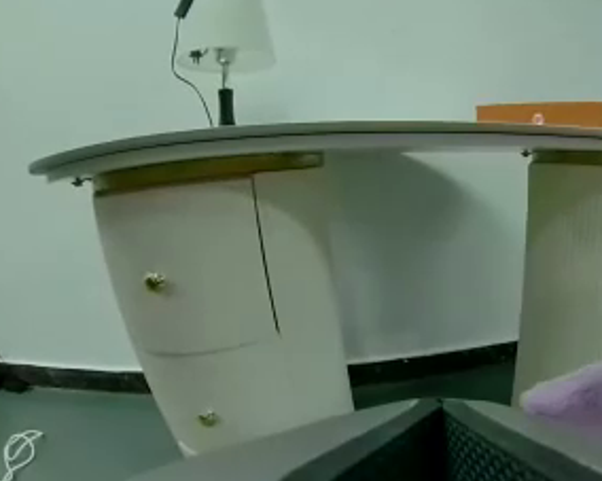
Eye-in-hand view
### Tell me how far into the scene the point at (x=376, y=30) sits, measured from the camera.
Options: 8.4 cm | 76.9 cm | 36.8 cm | 17.6 cm
76.9 cm

### What's the distance between the point at (x=458, y=359) and the point at (x=208, y=20)?
Options: 243.5 cm | 114.1 cm
114.1 cm

### Which is the far one, the point at (x=208, y=20) or the point at (x=594, y=401)?
Options: the point at (x=594, y=401) | the point at (x=208, y=20)
the point at (x=208, y=20)

### Seen from the camera, which is farther off, the point at (x=217, y=354) or the point at (x=458, y=359)?
Options: the point at (x=458, y=359) | the point at (x=217, y=354)
the point at (x=458, y=359)

### quick check: the point at (x=408, y=321) or the point at (x=467, y=104) closer to cam?
Options: the point at (x=467, y=104) | the point at (x=408, y=321)
the point at (x=467, y=104)

### What is the true 3D distance from the point at (x=467, y=104) to the point at (x=594, y=401)?
Options: 87.5 cm | 171.6 cm
87.5 cm

